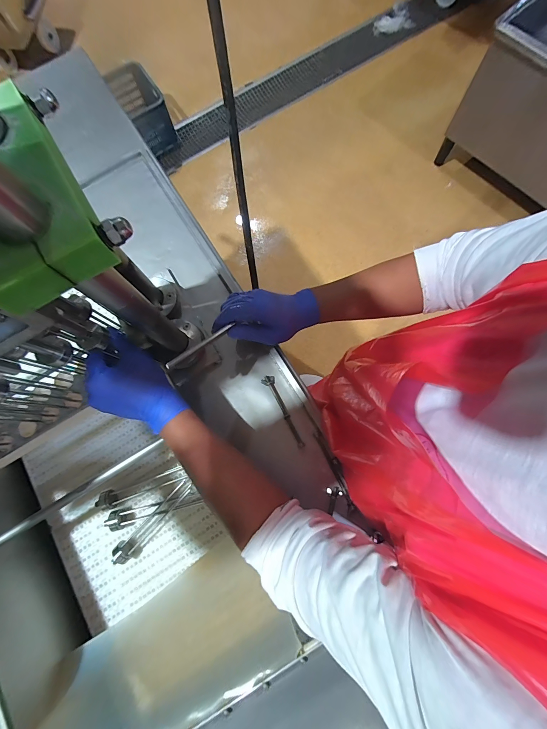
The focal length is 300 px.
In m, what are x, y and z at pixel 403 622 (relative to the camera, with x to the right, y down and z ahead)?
(0.086, 0.171, 0.196)

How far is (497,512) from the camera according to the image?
0.571ft

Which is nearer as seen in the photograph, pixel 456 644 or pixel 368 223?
pixel 456 644

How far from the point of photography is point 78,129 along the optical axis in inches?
24.27

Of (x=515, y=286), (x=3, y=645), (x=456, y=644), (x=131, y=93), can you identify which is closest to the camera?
(x=456, y=644)

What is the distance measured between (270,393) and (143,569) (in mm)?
429

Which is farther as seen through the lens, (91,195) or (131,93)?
(131,93)

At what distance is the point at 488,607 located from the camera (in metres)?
0.160

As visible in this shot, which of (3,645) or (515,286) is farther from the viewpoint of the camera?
(3,645)

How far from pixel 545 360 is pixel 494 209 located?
189.2 cm

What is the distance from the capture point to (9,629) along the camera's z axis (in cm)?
47.5

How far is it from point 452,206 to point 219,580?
1953 mm

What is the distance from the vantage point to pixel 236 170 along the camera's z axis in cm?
41.5

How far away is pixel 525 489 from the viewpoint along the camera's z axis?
0.525 feet

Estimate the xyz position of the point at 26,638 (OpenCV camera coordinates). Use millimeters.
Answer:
(-397, 441, 476)

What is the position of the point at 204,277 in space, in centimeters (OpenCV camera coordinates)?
(-12.2, -15.4, 52.5)

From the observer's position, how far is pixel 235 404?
47.8cm

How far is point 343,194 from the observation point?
171.9 centimetres

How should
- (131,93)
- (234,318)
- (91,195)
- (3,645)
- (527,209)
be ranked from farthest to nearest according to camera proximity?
(131,93)
(527,209)
(91,195)
(3,645)
(234,318)

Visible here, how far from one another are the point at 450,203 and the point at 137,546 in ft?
6.608

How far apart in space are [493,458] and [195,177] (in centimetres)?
211.9

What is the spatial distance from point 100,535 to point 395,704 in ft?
1.964

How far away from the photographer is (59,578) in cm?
57.3
